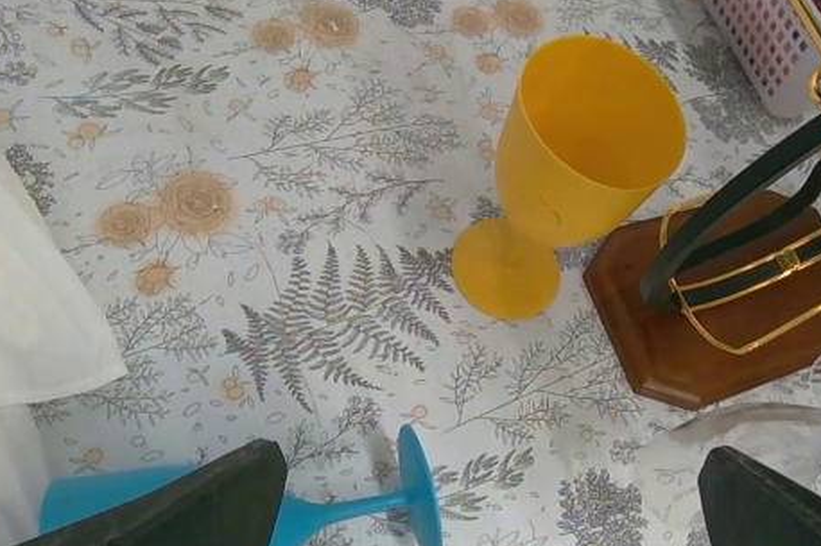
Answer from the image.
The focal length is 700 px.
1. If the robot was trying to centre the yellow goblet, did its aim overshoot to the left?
Yes.
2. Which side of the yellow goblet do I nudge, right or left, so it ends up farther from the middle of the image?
Left.
